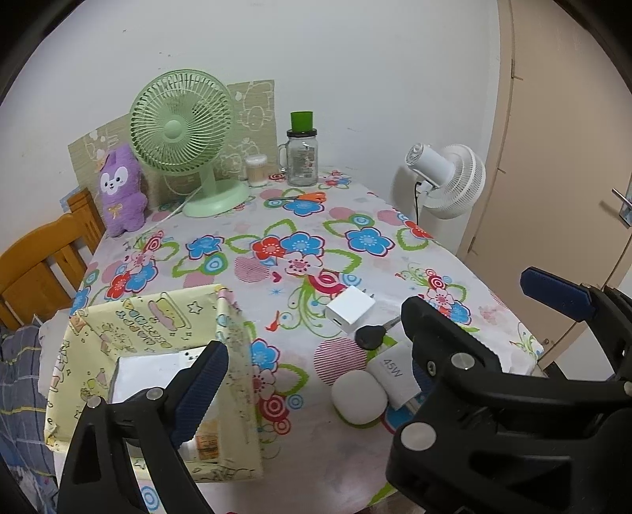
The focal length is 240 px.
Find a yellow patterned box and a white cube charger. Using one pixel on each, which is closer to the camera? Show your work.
Yellow patterned box: pixel (170, 322), depth ≈ 19.9 cm
White cube charger: pixel (347, 311), depth ≈ 26.6 cm
Comparison: 19.9 < 26.6
Closer: yellow patterned box
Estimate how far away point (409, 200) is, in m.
0.941
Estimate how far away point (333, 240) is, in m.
0.399
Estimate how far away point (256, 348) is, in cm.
25.6
